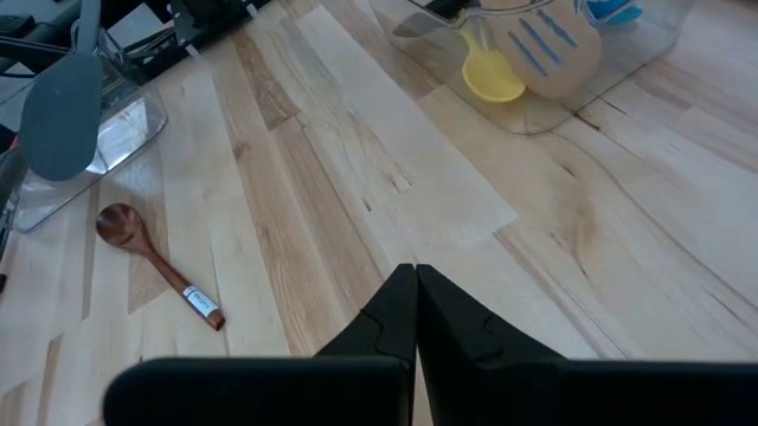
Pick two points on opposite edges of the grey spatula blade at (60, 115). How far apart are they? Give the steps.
Actual size ~ 12.8 cm
Endpoints: (52, 180), (69, 56)
Size in pixels = sqrt((69 - 52)**2 + (180 - 56)**2) = 125 px
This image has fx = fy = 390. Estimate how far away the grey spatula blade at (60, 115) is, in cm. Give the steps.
Distance from the camera = focal length * actual size / size in pixels = 390 * 12.8 / 125 = 39.9 cm
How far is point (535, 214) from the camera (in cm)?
24.5
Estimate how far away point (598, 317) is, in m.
0.202
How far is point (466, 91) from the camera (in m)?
0.326
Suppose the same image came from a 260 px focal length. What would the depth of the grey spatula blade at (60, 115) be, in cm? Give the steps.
Distance from the camera = focal length * actual size / size in pixels = 260 * 12.8 / 125 = 26.6 cm
